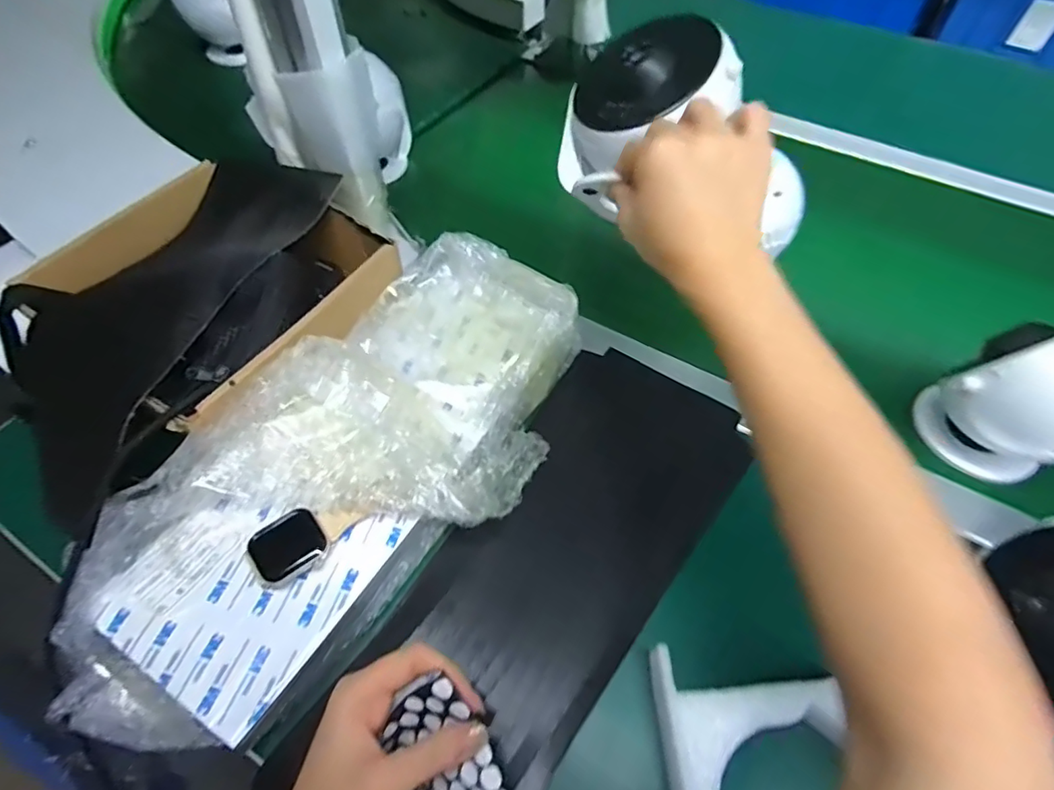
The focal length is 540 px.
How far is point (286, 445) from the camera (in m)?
0.32
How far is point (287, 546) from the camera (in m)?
0.31
